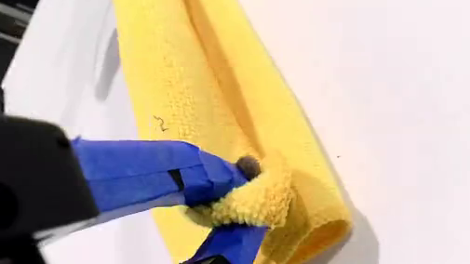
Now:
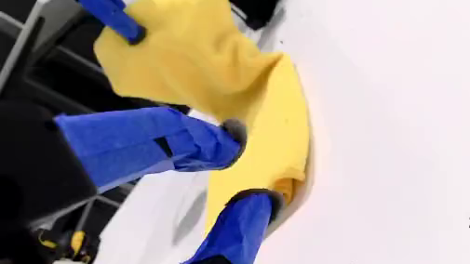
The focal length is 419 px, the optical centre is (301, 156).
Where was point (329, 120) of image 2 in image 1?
out of view
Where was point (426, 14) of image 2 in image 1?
out of view
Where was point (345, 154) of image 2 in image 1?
[323, 3]
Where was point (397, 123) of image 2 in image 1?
out of view
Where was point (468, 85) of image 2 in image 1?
out of view
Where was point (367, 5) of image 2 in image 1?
out of view
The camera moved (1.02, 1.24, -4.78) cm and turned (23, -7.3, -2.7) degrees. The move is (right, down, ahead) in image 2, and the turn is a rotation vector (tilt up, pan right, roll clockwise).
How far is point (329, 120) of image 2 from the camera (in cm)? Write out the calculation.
In image 1: out of view, so can't triangulate
Estimated depth ≈ 28.2 cm
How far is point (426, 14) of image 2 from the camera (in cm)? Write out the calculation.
In image 1: out of view, so can't triangulate
Estimated depth ≈ 24.8 cm
